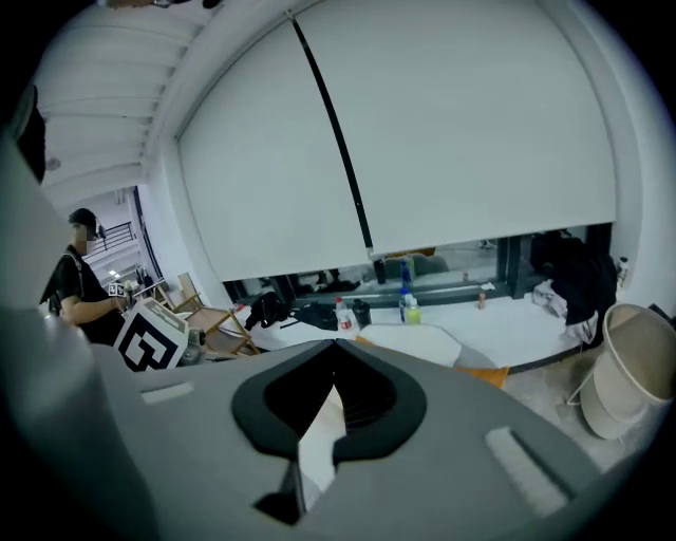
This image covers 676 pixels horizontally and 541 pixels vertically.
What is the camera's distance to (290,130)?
672 mm

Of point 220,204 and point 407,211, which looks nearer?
point 407,211

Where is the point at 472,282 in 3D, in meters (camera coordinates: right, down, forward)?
(0.843, 0.098, 0.827)

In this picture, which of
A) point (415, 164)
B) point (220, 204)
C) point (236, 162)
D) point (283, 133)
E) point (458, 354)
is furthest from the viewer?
point (220, 204)

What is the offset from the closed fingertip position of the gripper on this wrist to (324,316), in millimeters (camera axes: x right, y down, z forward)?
(-78, 265, 896)

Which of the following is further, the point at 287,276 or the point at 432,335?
the point at 287,276

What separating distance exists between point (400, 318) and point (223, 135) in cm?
173.5

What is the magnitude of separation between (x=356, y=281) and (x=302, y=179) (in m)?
0.95

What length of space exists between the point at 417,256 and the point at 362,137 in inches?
38.60

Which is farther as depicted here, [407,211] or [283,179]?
[283,179]

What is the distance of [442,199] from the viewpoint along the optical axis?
0.57 metres

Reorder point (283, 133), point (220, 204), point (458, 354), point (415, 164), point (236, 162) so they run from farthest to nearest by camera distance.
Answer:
point (220, 204)
point (236, 162)
point (283, 133)
point (415, 164)
point (458, 354)

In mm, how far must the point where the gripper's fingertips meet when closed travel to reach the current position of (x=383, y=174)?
719

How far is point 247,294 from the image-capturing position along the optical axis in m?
1.82

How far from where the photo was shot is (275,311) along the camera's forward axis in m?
1.21

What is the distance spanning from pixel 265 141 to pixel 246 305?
158.8 centimetres

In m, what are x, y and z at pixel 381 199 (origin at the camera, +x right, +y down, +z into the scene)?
(0.195, -0.303, 0.670)

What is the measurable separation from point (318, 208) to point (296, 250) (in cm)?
29.7

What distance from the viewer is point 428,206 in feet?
1.99

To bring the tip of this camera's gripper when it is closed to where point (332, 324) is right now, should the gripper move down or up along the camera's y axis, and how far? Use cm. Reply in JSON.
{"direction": "down", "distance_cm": 30.2}

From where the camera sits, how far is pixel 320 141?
65.1cm

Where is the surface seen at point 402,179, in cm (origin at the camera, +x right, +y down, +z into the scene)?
(27.5, -37.4, 60.3)

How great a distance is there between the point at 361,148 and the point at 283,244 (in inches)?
27.09

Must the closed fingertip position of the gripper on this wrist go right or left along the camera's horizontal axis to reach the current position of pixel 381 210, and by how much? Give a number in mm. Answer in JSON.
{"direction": "right", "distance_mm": 206}

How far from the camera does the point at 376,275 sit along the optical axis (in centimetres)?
131.5

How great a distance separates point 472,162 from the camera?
18.21 inches

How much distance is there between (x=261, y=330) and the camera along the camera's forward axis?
1.15 m
